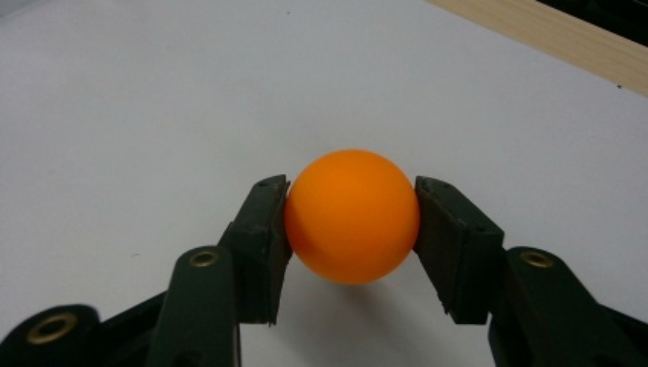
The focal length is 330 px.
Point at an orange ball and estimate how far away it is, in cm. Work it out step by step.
Location: (352, 204)
Endpoints: (305, 170), (399, 264)
Apparent size = √((399 - 305)² + (264 - 170)²) = 133 px
Physical size ≈ 3.3 cm
Distance from the camera = focal length × physical size / apparent size = 330 × 3.3 / 133 = 8.2 cm
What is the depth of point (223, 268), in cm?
6.3
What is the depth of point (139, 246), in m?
0.14
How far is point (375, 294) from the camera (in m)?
0.14
